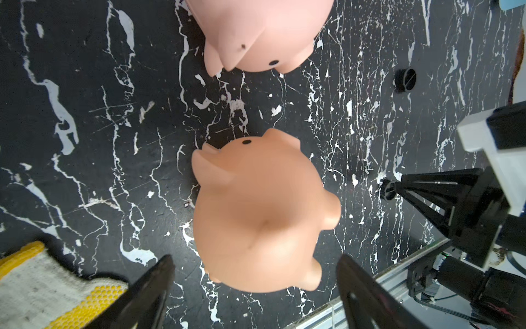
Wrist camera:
- How far to the left or right of where the gripper is pointing is the tan-pink bank at (x=265, y=207)? Answer in millimetres. Reply in plain English.
- Maybe 5 mm right.
- If the end effector travels 60 mm straight along where it's pointed, does it stop short of the tan-pink bank at (x=265, y=207)? (yes/no)
- No.
- vertical offset, wrist-cam image, gripper line to the tan-pink bank at (x=265, y=207)
Answer in millimetres. Reply in plain English.
- A correction of 15 mm up.
